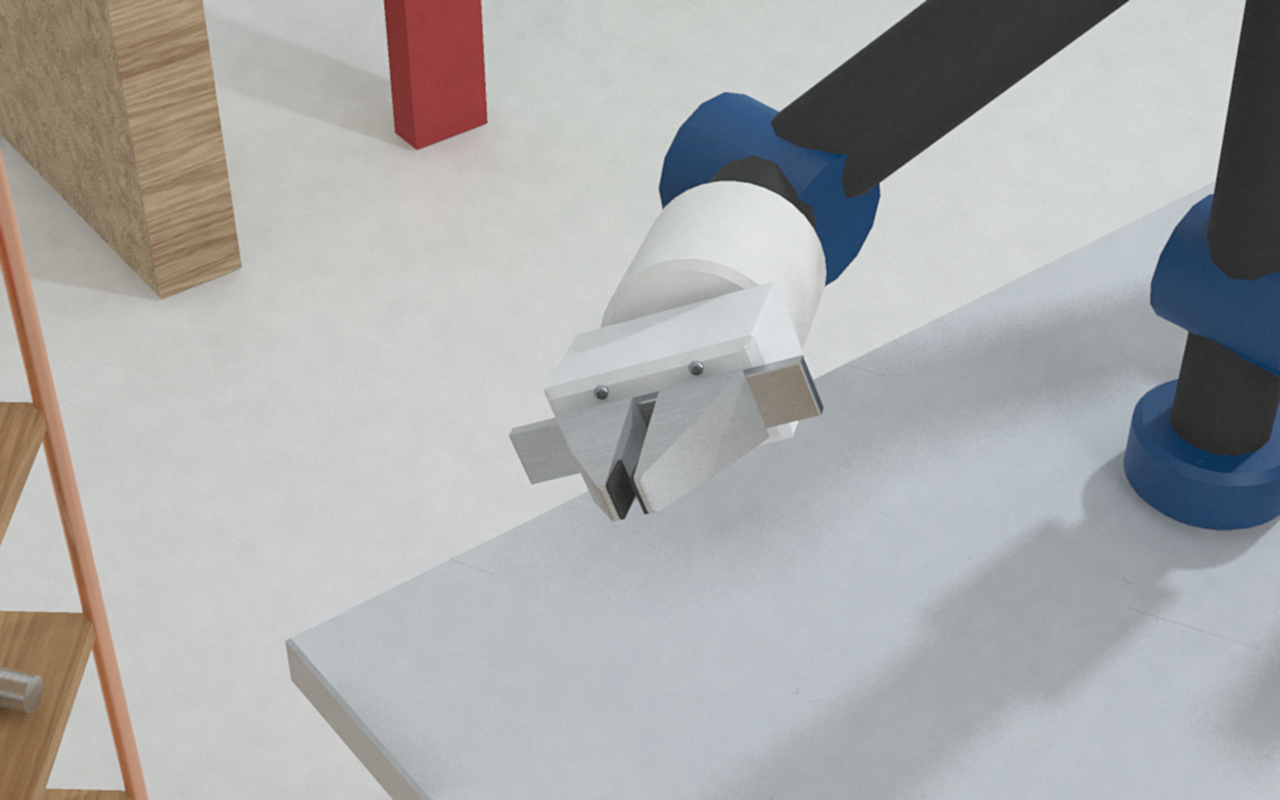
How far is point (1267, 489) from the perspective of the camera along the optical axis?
3.057ft

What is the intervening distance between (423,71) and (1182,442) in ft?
6.249

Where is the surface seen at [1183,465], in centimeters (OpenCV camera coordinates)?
(24.9, 3.0, 93.3)

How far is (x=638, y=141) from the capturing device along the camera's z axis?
2801 mm

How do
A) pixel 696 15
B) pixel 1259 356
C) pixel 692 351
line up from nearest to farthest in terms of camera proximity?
1. pixel 692 351
2. pixel 1259 356
3. pixel 696 15

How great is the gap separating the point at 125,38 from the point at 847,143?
1665 millimetres

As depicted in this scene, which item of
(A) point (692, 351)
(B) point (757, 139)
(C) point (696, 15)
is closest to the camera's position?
(A) point (692, 351)

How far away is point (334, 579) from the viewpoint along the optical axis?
2129 mm

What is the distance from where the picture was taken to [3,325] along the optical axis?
8.105ft

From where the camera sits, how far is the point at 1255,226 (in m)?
0.857

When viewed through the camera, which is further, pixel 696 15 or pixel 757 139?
pixel 696 15

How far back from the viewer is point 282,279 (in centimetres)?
254.6

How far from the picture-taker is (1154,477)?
94.6cm

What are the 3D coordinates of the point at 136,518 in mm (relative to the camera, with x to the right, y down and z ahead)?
(-544, 128, 2201)

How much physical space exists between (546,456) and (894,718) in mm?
257

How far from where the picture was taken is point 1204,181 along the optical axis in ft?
8.944

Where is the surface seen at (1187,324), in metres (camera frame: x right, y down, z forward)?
(0.244, -0.034, 0.908)

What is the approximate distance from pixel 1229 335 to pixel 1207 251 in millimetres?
38

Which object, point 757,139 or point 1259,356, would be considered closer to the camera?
point 757,139

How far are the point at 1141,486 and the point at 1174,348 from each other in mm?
128

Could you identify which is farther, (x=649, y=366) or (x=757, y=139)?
(x=757, y=139)

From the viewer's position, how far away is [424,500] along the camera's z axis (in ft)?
7.300

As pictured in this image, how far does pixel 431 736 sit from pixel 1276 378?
16.01 inches
